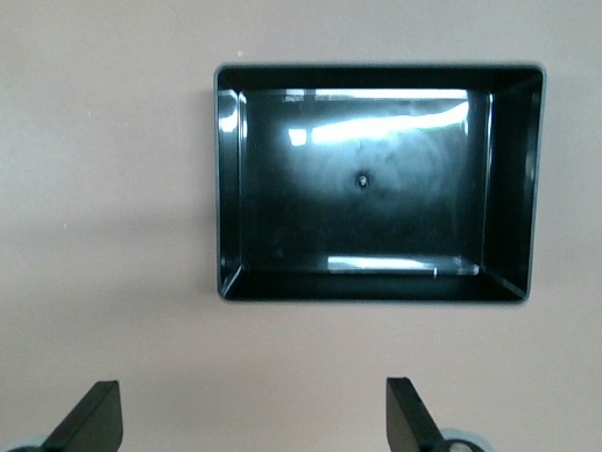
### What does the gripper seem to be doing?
Hovering near a black tray, task unclear

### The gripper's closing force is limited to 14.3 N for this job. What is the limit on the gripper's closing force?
The closing force is limited to 14.3 N.

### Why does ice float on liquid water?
Ice floats because it is less dense than liquid water.

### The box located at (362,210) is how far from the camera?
0.556 m.

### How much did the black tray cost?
I can't tell the price of the tray from a photo.

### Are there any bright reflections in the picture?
Yes, bright white glare reflects off the shiny inside of the black tray.

